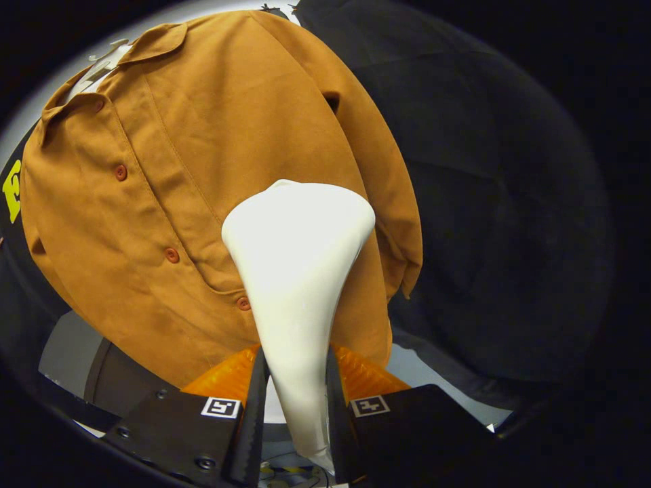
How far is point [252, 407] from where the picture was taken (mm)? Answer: 62
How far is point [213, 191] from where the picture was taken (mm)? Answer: 155
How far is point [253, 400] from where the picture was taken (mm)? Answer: 67
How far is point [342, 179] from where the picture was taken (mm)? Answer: 178
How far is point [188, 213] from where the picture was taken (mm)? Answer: 154
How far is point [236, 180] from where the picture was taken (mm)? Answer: 157
